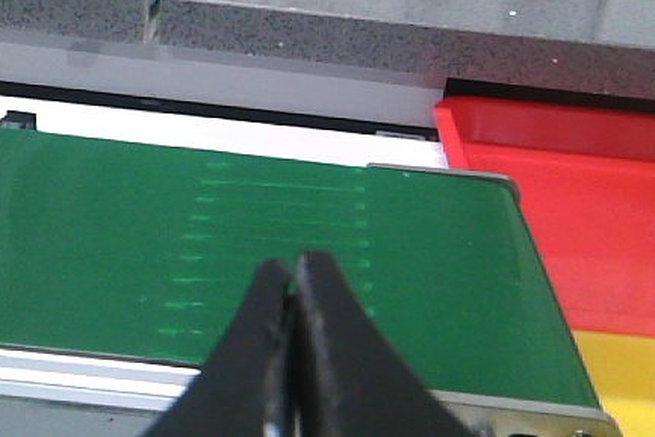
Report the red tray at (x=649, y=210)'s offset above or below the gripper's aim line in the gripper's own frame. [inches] down by 6.5
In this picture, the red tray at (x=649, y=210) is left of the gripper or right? right
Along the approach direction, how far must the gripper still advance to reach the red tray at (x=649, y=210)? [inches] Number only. 13.4
